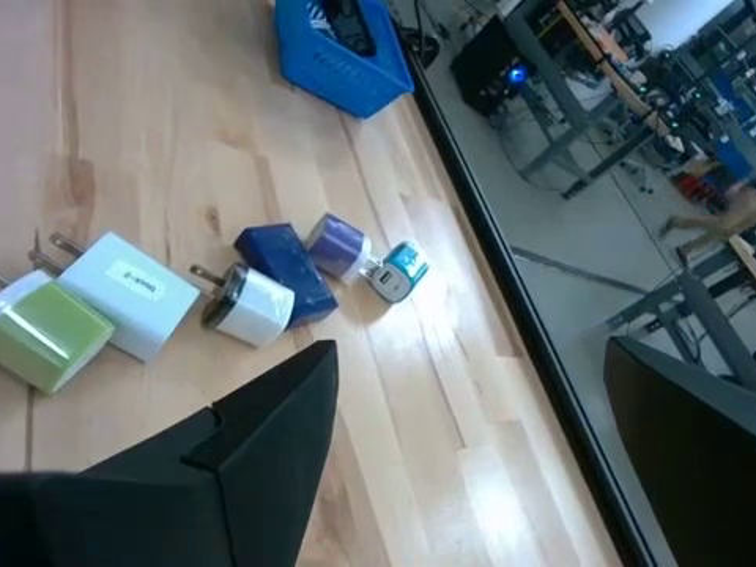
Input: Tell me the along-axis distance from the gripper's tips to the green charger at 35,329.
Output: 64 mm
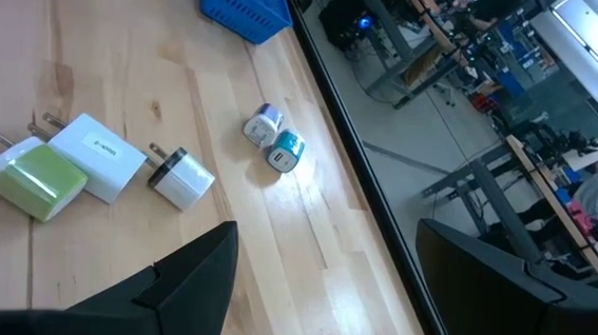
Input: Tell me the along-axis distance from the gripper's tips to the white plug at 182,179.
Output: 126 mm
